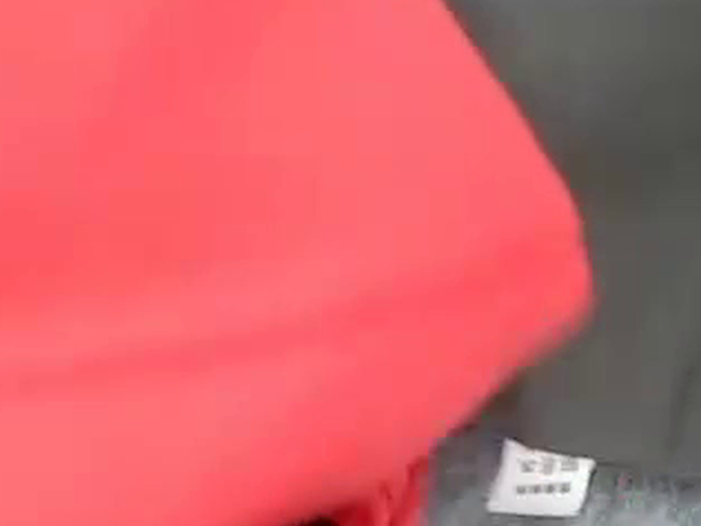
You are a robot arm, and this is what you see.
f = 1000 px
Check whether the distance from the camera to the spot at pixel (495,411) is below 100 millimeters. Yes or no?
no

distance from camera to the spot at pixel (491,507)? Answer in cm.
16.4 centimeters

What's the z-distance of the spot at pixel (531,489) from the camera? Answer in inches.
6.5 inches

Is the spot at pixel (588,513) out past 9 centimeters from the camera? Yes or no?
yes

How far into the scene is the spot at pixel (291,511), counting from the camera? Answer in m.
0.117 meters

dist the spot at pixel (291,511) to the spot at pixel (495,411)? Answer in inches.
2.0 inches

